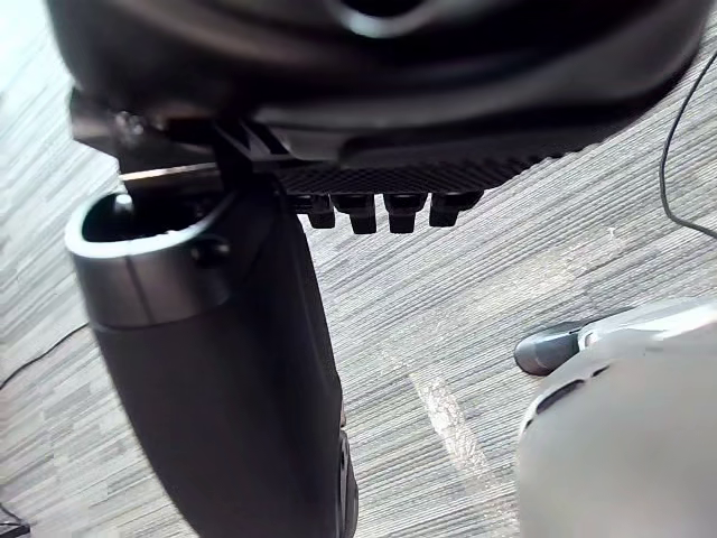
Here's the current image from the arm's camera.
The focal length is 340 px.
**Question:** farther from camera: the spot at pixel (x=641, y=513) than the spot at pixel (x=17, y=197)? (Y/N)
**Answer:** N.

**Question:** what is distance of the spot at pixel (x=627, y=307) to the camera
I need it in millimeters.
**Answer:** 493

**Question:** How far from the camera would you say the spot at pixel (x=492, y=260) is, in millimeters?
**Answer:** 563

